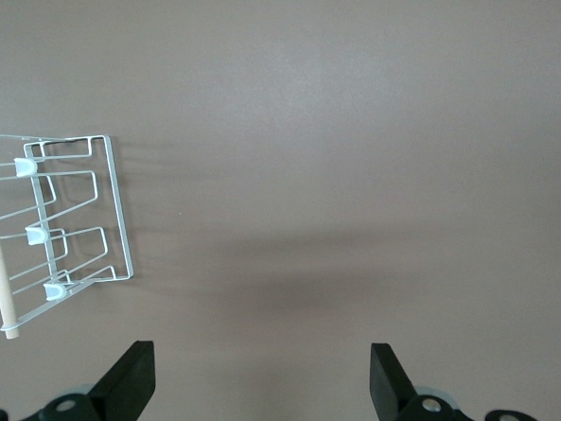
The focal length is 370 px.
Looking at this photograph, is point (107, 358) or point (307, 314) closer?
point (307, 314)

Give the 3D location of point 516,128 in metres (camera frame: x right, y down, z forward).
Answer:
(0.335, -0.117, 0.511)

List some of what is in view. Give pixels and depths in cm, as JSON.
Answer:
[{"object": "rack", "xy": [115, 217], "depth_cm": 58.4}]

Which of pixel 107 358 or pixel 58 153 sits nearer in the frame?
pixel 58 153

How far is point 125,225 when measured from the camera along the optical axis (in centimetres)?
58.5

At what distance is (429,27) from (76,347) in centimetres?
75.1

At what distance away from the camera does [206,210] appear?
1.870 ft

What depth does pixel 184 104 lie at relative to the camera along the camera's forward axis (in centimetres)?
54.5

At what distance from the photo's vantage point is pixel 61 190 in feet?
1.912

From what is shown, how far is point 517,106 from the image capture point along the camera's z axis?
506 millimetres

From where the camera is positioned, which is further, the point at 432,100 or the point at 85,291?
the point at 85,291

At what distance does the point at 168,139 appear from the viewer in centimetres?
55.6

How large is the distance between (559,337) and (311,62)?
56.5 centimetres

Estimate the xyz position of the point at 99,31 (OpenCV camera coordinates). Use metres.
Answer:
(-0.265, -0.262, 0.538)

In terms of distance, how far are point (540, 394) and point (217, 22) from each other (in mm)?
760

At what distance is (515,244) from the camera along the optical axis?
53.9 cm

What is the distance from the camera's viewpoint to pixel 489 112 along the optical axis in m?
0.510

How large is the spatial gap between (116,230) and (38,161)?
15.9 cm
